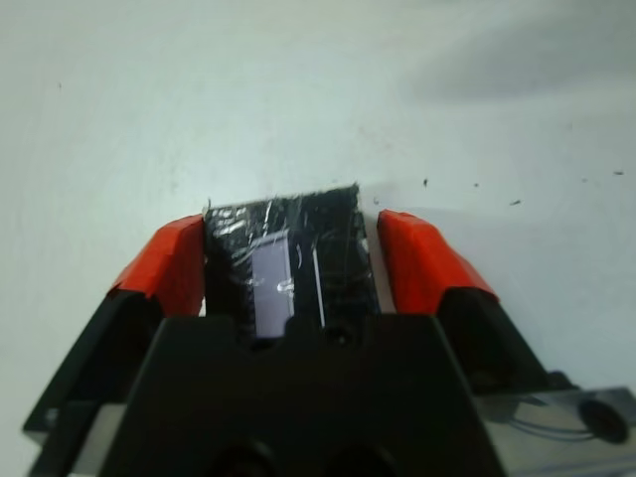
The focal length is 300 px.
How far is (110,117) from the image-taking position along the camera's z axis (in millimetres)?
158

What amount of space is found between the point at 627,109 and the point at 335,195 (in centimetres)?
12.0

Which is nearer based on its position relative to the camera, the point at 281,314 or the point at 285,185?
the point at 281,314

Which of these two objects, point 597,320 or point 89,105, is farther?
point 89,105

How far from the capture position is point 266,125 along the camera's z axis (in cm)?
14.0

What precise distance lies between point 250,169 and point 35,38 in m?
0.184

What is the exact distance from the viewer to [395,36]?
136mm

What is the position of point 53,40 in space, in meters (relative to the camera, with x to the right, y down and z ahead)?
(-0.153, -0.130, 0.180)

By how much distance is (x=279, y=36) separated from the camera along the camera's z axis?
0.487 ft

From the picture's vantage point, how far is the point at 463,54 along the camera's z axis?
12.8 cm

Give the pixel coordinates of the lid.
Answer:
(289, 266)

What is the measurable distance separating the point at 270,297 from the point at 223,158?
0.076m

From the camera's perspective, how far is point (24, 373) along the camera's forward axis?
5.40 inches

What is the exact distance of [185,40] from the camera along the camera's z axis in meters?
0.159

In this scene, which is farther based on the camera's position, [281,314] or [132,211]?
[132,211]

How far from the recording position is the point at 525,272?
0.348 feet

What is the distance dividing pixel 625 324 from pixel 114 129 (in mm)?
232

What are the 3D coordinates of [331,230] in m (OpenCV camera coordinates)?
(0.011, -0.007, 0.102)
